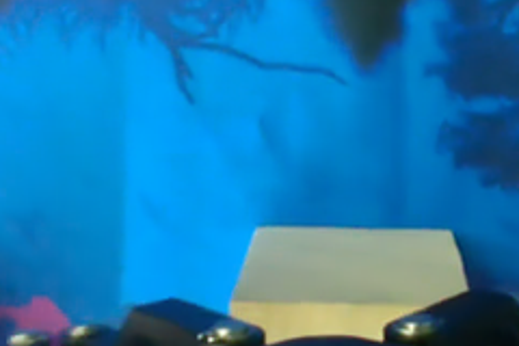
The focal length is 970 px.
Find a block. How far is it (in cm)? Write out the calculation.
Location: (331, 280)
Endpoints: (238, 285), (466, 285)
Apparent size = 466 - 238 = 228 px
Real size ≈ 5.2 cm
Distance from the camera = focal length * real size / apparent size = 970 * 5.2 / 228 = 22.1 cm
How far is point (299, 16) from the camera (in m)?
0.285
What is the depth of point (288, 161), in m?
0.289
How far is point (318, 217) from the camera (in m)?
0.291
